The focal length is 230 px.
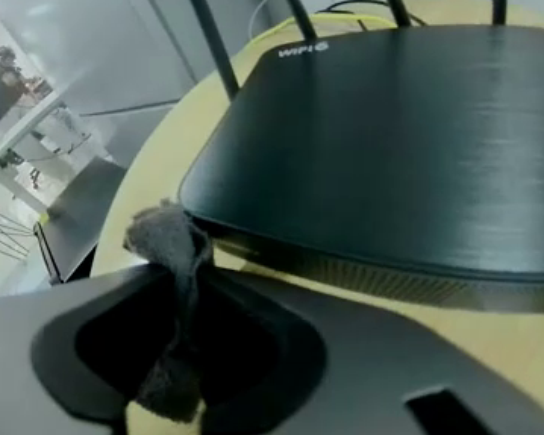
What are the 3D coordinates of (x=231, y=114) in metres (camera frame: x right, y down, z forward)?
(-0.023, -0.064, 0.133)

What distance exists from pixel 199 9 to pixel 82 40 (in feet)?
1.165

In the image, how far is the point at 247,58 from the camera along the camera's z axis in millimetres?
277

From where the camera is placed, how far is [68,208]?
1.873ft

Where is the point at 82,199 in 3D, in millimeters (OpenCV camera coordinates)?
(-604, -24, 582)

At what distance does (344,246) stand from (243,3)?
2.165 feet

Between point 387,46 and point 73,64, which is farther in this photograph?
point 73,64

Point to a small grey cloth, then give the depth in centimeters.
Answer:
(173, 269), 10.1 centimeters

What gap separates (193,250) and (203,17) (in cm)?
15.9

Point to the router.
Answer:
(431, 158)

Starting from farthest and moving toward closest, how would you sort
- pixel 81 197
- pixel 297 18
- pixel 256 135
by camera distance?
pixel 81 197, pixel 297 18, pixel 256 135

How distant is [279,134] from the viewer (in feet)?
0.380

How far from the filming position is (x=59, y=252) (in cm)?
47.6

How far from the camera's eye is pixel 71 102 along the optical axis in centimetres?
42.4

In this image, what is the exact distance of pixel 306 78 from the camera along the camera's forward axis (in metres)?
0.135

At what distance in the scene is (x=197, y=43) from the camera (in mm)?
319

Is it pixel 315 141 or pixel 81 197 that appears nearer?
pixel 315 141

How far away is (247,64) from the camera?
26.8 centimetres

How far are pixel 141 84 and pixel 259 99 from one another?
1.055 feet
